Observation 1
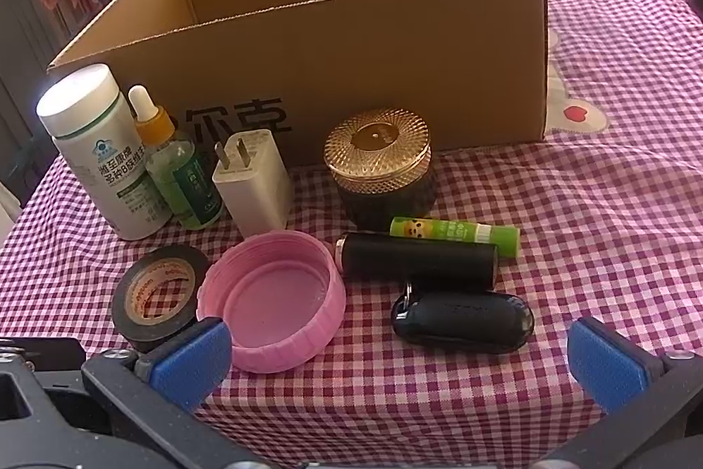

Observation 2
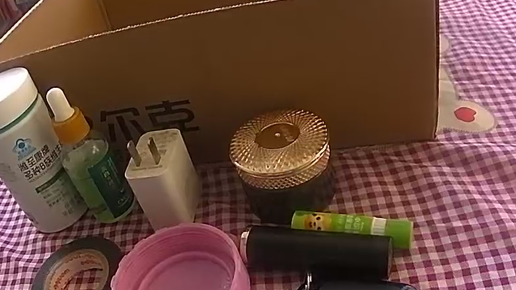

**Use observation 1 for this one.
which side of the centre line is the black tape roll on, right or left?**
left

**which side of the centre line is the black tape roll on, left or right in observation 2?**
left

